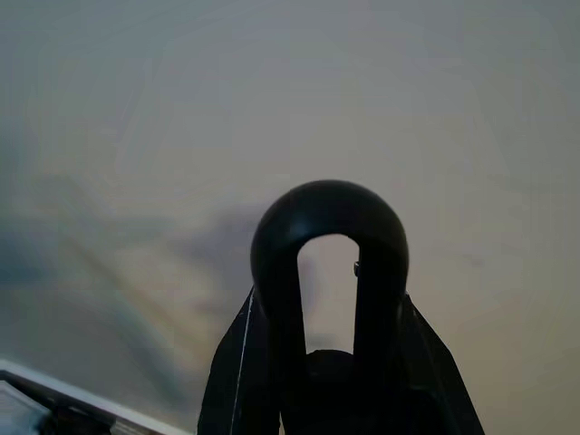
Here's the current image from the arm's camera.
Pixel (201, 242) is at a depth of 28.9 centimetres.
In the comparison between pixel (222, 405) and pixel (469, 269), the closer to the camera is pixel (222, 405).
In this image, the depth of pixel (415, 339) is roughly 7.5 centimetres.
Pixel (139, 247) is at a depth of 32.1 centimetres.
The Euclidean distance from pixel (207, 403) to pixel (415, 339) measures 4.2 centimetres.
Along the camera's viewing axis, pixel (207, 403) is 6.8 centimetres out.
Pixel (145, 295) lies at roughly 36.6 centimetres from the camera.
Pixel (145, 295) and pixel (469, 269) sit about 29.3 centimetres from each other.
